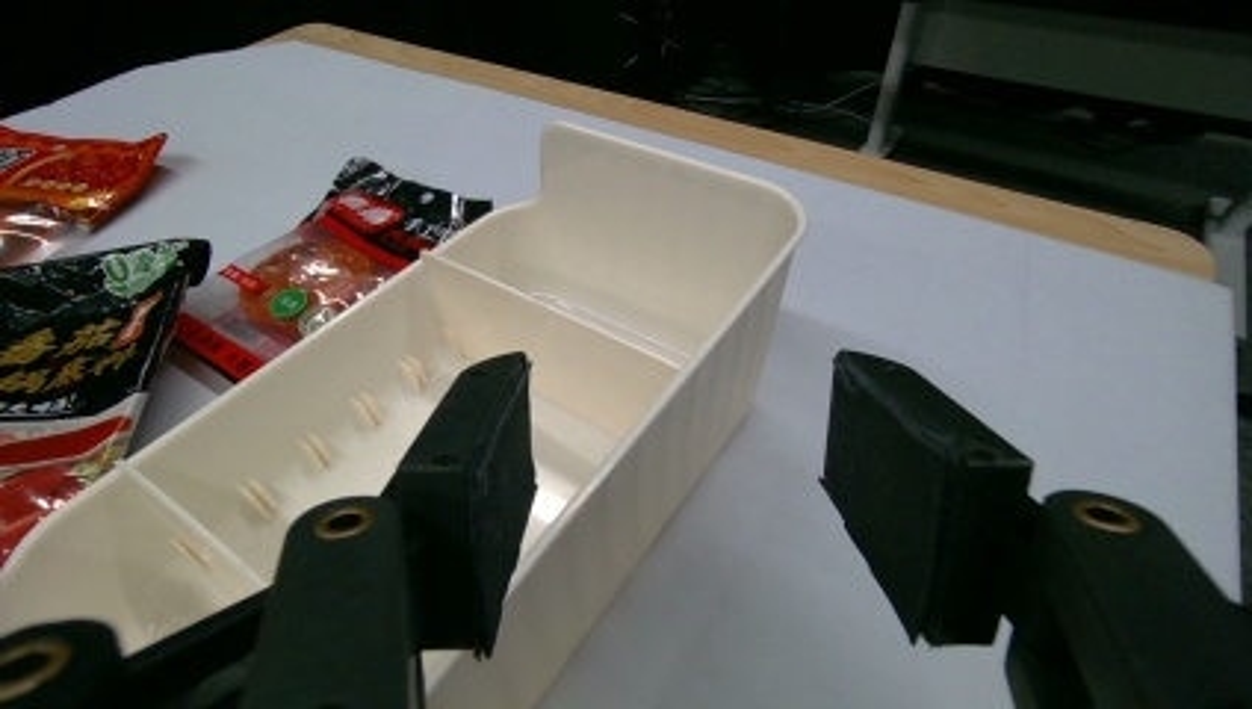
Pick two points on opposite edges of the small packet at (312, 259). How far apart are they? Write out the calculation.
Actual size ≈ 15.2 cm
Endpoints: (186, 347), (421, 184)
Apparent size = √((421 − 186)² + (347 − 184)²) = 286 px
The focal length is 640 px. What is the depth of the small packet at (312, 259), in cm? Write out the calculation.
Distance from the camera = focal length × actual size ÷ apparent size = 640 × 15.2 ÷ 286 = 34.0 cm
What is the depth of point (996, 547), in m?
0.07
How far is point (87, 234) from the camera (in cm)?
37.5
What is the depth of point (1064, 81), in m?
1.41
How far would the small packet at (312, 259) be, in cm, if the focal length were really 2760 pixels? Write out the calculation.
Distance from the camera = focal length × actual size ÷ apparent size = 2760 × 15.2 ÷ 286 = 146.7 cm
